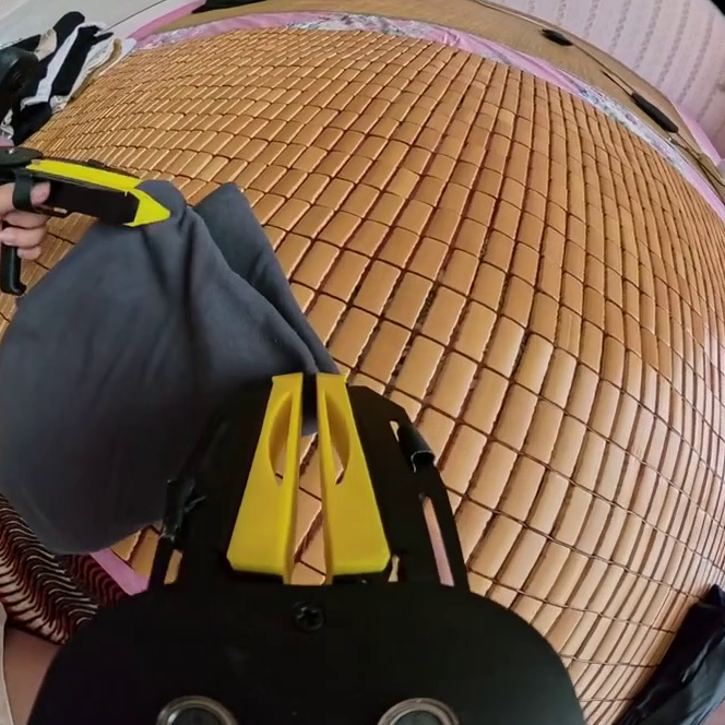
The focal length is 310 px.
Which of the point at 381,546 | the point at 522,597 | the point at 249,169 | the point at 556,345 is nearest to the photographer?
the point at 381,546

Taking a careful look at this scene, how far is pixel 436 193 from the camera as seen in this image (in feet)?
0.846

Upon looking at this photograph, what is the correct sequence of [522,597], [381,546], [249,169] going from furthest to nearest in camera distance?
[249,169], [522,597], [381,546]

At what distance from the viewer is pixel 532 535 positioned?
0.175m

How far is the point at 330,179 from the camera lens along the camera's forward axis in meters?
0.266

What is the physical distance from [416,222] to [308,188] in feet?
0.348

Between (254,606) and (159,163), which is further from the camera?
(159,163)

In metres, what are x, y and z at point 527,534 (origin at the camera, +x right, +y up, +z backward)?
(0.117, -0.113, -0.175)

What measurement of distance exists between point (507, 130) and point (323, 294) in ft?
1.079

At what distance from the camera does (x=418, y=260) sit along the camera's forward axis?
0.229 m

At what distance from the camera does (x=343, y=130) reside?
291mm

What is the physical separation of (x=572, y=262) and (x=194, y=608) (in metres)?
0.334

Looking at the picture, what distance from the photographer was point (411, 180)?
0.867 ft

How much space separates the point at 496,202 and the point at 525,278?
0.087m

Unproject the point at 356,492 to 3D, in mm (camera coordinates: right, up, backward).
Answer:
(-1, -32, -72)

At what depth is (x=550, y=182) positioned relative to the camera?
0.907 ft

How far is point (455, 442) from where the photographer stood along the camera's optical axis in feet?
0.627

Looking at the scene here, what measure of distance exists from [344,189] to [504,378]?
21.1 cm

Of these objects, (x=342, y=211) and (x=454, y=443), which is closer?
(x=454, y=443)

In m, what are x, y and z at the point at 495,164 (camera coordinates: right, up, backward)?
(0.148, 0.207, -0.275)

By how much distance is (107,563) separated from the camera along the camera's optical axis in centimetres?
15.3

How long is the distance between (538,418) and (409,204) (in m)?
0.201
